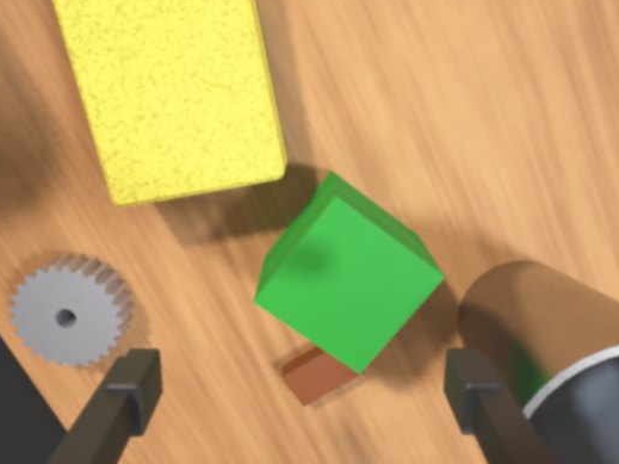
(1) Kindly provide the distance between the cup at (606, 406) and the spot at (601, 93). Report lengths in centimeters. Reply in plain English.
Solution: Straight-line distance, the cup at (606, 406) to the spot at (601, 93): 13.4 centimeters.
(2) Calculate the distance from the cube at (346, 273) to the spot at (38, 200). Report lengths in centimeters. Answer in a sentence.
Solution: The segment joining the cube at (346, 273) and the spot at (38, 200) has a length of 14.8 centimeters.
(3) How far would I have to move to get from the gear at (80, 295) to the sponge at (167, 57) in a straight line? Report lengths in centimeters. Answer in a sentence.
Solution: The real-world distance between the gear at (80, 295) and the sponge at (167, 57) is approximately 11.5 centimeters.
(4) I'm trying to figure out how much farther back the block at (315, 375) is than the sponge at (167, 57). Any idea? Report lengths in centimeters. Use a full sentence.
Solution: The distance from the camera to the block at (315, 375) minus the distance to the sponge at (167, 57) comes out to 6.6 centimeters.
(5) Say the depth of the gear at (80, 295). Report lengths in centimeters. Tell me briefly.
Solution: The camera depth at the gear at (80, 295) is 23.7 centimeters.
